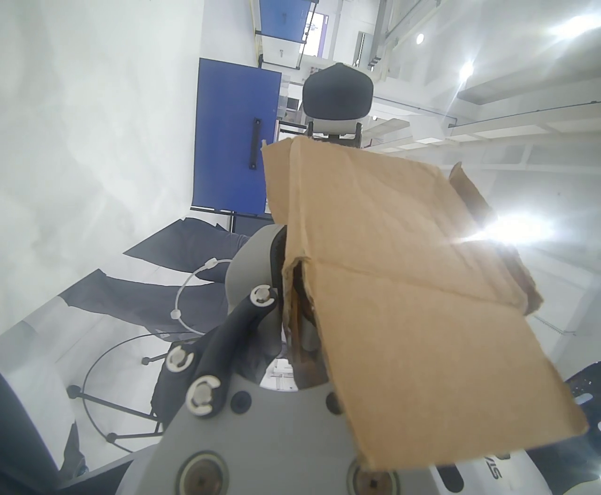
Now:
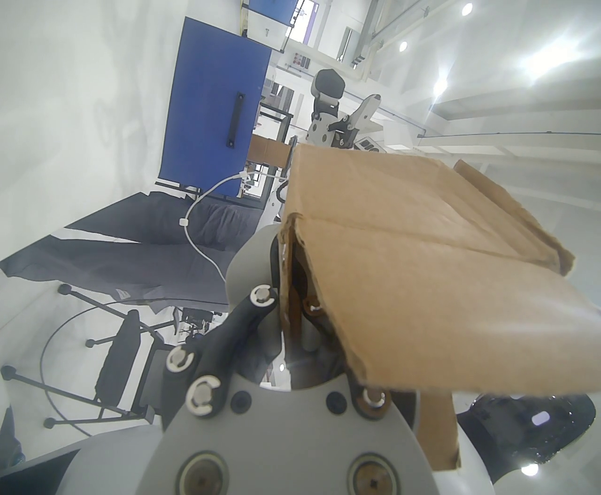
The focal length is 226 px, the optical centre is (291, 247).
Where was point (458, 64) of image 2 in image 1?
[482, 46]
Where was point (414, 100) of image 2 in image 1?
[440, 90]
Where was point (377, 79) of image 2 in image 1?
[397, 76]
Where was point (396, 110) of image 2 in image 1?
[421, 104]
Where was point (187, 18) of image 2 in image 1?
[201, 59]
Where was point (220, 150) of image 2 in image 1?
[244, 173]
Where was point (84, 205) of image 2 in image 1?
[127, 239]
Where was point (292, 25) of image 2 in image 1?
[304, 41]
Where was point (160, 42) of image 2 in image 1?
[179, 87]
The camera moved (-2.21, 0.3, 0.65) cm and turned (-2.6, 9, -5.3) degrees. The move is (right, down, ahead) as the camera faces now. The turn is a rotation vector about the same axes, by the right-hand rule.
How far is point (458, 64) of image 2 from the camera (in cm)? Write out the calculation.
Same point in image 1: (482, 46)
Lens distortion: too large to triangulate
Estimated depth ≈ 424.5 cm
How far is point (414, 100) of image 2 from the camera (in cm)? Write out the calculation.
Same point in image 1: (440, 90)
Lens distortion: too large to triangulate
Estimated depth ≈ 553.7 cm
